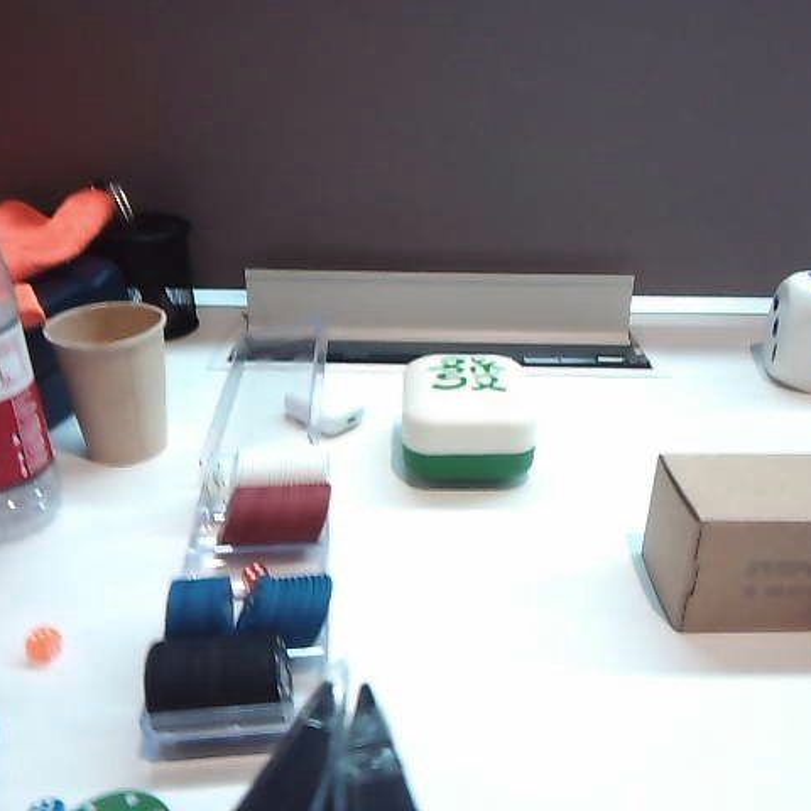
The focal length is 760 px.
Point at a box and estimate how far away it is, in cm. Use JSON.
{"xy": [761, 541], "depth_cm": 36.1}
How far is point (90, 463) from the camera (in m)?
0.52
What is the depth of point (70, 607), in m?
0.40
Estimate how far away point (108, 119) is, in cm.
68.9
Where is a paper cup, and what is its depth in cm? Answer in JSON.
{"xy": [110, 350], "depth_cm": 47.1}
